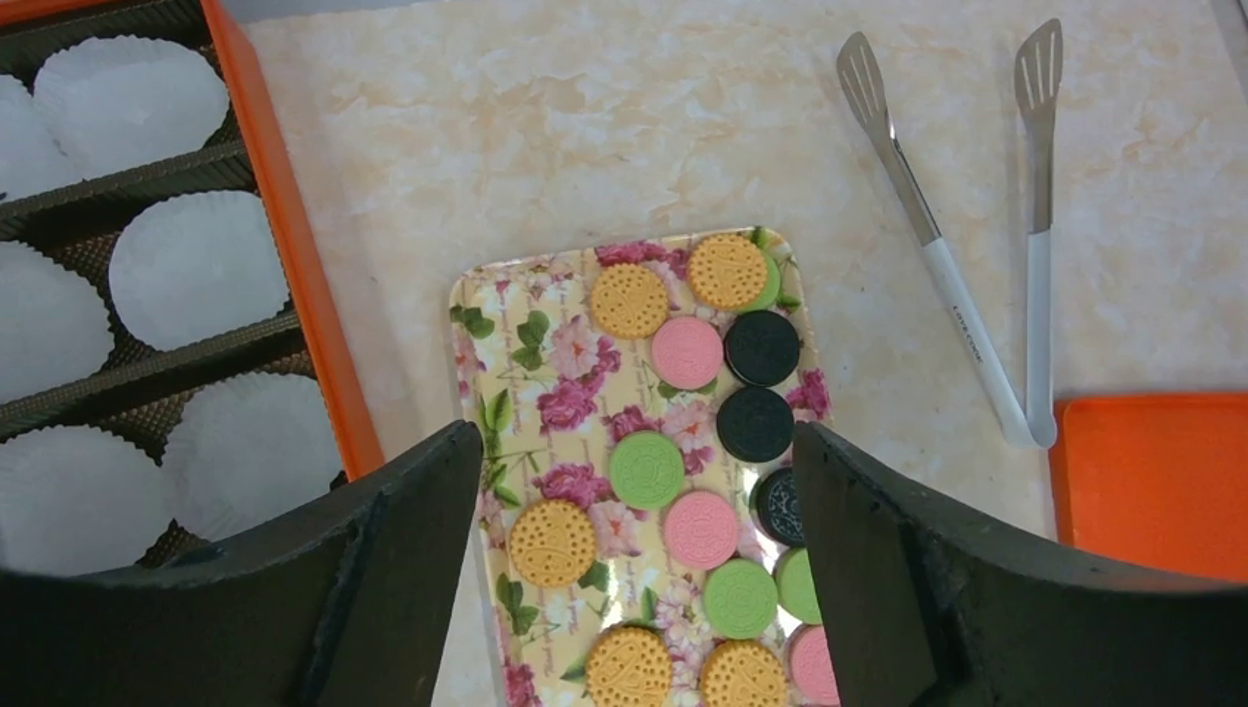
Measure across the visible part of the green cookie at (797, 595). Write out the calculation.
Real size ≈ 4.0 cm
Opposite edges: (788, 552), (803, 620)
Apparent size = √((803 - 788)² + (620 - 552)²) = 70 px
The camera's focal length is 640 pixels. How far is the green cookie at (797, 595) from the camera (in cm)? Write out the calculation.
Distance from the camera = focal length · real size / apparent size = 640 · 4.0 / 70 = 36.6 cm
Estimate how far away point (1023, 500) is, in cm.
40.0
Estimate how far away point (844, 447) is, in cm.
12.6
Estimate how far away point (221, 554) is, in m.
0.07
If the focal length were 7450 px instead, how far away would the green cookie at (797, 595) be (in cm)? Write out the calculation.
Distance from the camera = focal length · real size / apparent size = 7450 · 4.0 / 70 = 425.7 cm
